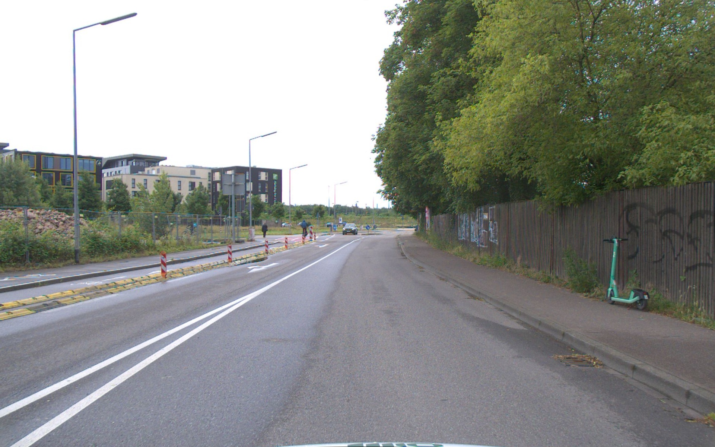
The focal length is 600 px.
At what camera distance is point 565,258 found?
42.8 ft

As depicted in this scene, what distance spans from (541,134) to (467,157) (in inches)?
68.5

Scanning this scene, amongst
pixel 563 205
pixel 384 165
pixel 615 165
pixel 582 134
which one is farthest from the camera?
pixel 384 165

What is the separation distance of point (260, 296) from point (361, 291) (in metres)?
2.51

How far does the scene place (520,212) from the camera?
1890 centimetres

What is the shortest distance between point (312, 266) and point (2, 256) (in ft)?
33.7

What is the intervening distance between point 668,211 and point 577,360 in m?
4.49

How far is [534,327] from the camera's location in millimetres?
9648

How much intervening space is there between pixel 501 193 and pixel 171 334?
2035cm

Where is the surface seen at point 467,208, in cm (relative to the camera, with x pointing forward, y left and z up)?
(2508, -434, 47)

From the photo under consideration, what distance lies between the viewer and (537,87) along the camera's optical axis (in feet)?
34.9

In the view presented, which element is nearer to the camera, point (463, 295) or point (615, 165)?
point (615, 165)

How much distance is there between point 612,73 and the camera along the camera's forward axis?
36.2 feet

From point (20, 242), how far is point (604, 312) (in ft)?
59.5

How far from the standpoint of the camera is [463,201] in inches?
1001

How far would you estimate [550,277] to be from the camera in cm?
1495

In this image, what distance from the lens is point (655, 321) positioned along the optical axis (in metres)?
9.03

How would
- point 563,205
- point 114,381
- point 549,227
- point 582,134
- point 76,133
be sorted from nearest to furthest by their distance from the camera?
point 114,381 < point 582,134 < point 563,205 < point 549,227 < point 76,133

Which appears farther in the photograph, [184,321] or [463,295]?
[463,295]

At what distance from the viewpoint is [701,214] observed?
953 centimetres

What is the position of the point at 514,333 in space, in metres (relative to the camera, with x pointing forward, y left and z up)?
(9.11, -2.29, -1.63)

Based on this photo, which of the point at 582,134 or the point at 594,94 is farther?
the point at 594,94

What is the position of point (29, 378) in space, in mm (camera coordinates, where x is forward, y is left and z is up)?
(5950, 3301, -1492)
